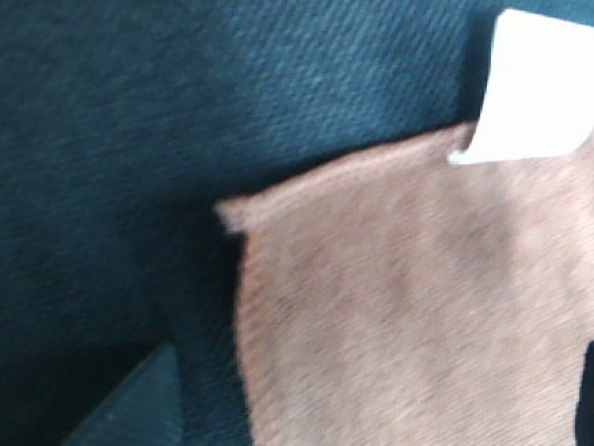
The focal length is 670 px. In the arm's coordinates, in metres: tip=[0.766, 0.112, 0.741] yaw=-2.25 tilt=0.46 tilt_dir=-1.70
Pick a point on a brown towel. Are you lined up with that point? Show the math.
Brown towel: pixel (425, 298)
Where the gripper would land: (368, 381)
Offset right in the picture ≈ 0.013 m
Offset up in the picture ≈ 0.014 m
Picture right, in the arm's axes = (cos(yaw), sin(yaw)) = (cos(-2.25), sin(-2.25)) = (-0.628, -0.778)
Picture up, in the arm's axes = (-sin(yaw), cos(yaw)) = (0.778, -0.628)
Move = offset right × picture right + offset up × picture up = 0.013 × (-0.628, -0.778) + 0.014 × (0.778, -0.628) = (0.003, -0.019) m
Goal = tip + move = (0.766, 0.112) + (0.003, -0.019) = (0.769, 0.093) m
Length of the move = √(0.003² + (-0.019)²) = 0.019 m
Lined up (within 0.02 m)? 0.019 < 0.02, so yes
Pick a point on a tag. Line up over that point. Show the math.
Tag: pixel (548, 61)
Where the gripper would land: (368, 381)
Offset right in the picture ≈ 0.041 m
Offset up in the picture ≈ 0.061 m
Picture right, in the arm's axes = (cos(yaw), sin(yaw)) = (cos(-2.25), sin(-2.25)) = (-0.628, -0.778)
Picture up, in the arm's axes = (-sin(yaw), cos(yaw)) = (0.778, -0.628)
Move = offset right × picture right + offset up × picture up = 0.041 × (-0.628, -0.778) + 0.061 × (0.778, -0.628) = (0.022, -0.070) m
Goal = tip + move = (0.766, 0.112) + (0.022, -0.070) = (0.788, 0.042) m
Length of the move = √(0.022² + (-0.070)²) = 0.073 m
Lined up before the move (within 0.02 m)? 0.073 ≥ 0.02, so no
